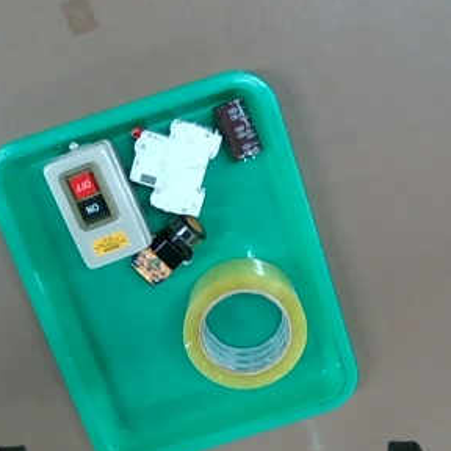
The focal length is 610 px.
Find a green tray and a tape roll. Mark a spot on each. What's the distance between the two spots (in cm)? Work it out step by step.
Green tray: pixel (147, 407), depth ≈ 60.5 cm
Tape roll: pixel (256, 367), depth ≈ 55.9 cm
Gap in the image plane ≈ 11.9 cm
Depth gap = 60.5 - 55.9 = 4.6 cm
Straight-line distance = √(gap in the image plane² + depth gap²) = √(11.9² + 4.6²) = 12.8 cm
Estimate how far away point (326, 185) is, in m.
0.567
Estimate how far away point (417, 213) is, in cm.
57.9
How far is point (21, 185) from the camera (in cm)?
53.8
